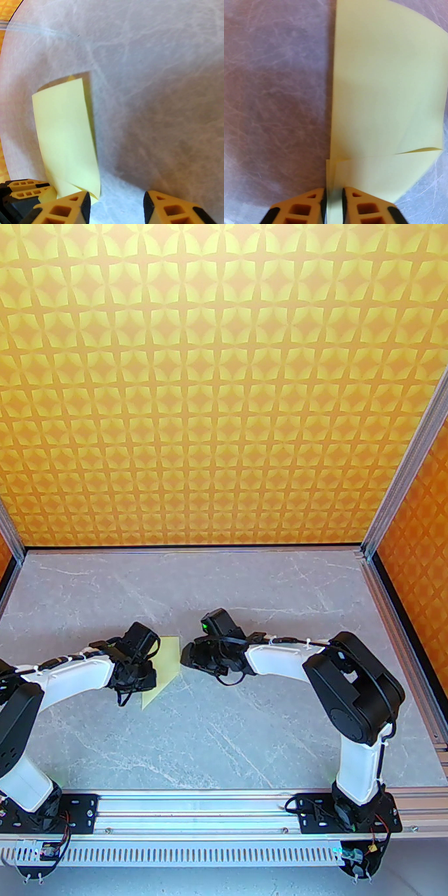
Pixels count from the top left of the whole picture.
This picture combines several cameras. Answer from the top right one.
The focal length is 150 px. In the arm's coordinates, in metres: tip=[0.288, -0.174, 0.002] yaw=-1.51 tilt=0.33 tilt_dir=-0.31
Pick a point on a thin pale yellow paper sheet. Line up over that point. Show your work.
Thin pale yellow paper sheet: at (387, 87)
Going straight down, the gripper lands at: (321, 185)
Error right in the image ≈ 0.039 m
Error up in the image ≈ 0.065 m
Image right, in the arm's axes = (cos(yaw), sin(yaw)) = (cos(-1.51), sin(-1.51)) = (0.061, -0.998)
Image up, in the arm's axes = (-sin(yaw), cos(yaw)) = (0.998, 0.061)
Move = error right × image right + error up × image up = 0.039 × (0.061, -0.998) + 0.065 × (0.998, 0.061) = (0.067, -0.035) m
New position = tip + move = (0.288, -0.174) + (0.067, -0.035) = (0.355, -0.209) m
Length of the move = √(0.067² + (-0.035)²) = 0.076 m
Already lined up (within 0.02 m)? 0.076 ≥ 0.02, so no
